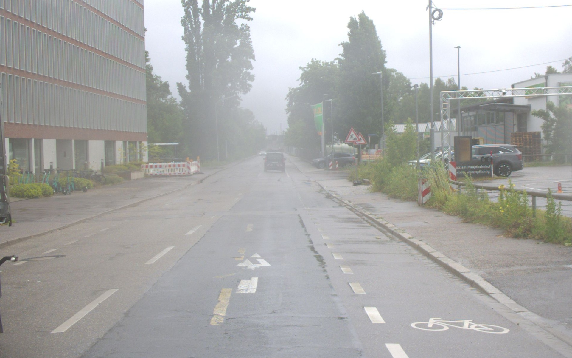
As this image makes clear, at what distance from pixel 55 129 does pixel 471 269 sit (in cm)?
6022

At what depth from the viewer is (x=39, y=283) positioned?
40.1ft

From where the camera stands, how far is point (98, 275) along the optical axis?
12.9 m

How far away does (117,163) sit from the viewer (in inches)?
3104

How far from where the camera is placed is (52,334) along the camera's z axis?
8.50m

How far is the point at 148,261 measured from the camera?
1468 centimetres

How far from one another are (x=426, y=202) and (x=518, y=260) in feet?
50.8

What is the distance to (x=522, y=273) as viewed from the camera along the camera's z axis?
13.0 metres

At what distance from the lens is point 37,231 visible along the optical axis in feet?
76.7

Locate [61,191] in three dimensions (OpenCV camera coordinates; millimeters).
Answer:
(-10516, 736, 48184)

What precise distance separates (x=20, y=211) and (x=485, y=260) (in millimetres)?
7745

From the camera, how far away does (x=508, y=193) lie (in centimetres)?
2047

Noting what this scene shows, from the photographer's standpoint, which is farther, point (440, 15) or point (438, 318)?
point (440, 15)

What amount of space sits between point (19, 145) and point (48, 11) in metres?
62.8

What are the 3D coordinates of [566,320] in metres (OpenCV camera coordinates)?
(2.70, 1.38, 9.78)

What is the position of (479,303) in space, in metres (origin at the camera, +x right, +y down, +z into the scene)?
(2.08, 1.35, 10.87)

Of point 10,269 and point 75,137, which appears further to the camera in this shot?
point 75,137

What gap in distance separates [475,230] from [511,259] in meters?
5.30

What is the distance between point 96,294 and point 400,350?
4.13 metres

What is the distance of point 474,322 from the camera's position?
9495 millimetres

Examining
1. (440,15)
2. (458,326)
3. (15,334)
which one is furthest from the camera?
(440,15)

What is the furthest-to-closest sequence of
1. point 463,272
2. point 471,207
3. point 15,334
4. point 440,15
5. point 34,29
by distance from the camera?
point 34,29, point 440,15, point 471,207, point 463,272, point 15,334

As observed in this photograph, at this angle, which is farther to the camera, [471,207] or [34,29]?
[34,29]
